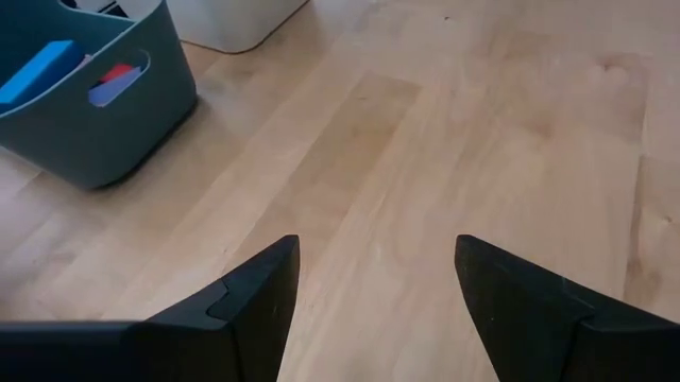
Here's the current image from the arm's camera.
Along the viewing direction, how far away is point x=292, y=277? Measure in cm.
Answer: I'd say 10 cm.
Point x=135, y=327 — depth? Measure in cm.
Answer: I'd say 4 cm.
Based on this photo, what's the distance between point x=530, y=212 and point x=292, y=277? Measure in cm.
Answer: Somewhere around 15 cm.
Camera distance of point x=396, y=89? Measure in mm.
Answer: Depth: 260 mm.
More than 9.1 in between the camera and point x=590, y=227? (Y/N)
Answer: N
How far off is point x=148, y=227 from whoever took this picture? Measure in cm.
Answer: Maybe 22 cm.
